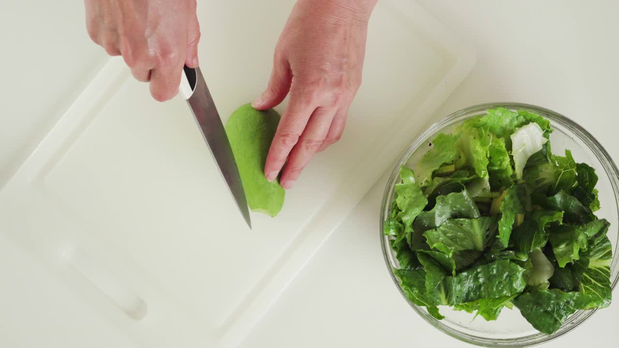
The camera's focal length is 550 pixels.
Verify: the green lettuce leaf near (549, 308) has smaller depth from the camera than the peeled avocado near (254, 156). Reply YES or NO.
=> YES.
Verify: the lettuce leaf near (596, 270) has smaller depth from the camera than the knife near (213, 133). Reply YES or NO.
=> YES.
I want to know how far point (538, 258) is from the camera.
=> About 450 mm.
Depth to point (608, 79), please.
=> About 587 mm.
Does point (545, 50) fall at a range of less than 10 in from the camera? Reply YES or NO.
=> NO.
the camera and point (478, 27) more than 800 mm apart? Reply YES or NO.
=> NO.
